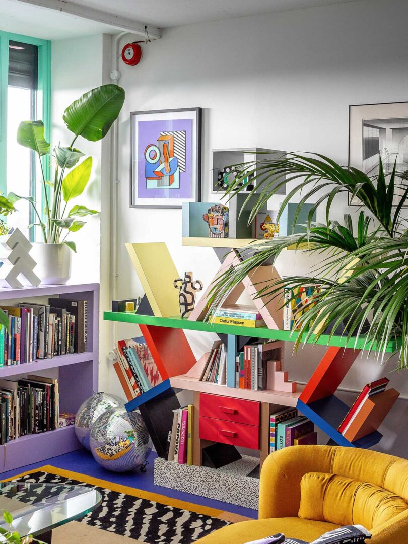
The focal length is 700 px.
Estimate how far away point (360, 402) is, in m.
3.258
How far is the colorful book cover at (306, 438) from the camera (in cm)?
353.9
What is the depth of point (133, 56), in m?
4.379
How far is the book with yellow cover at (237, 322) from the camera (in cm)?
350.2
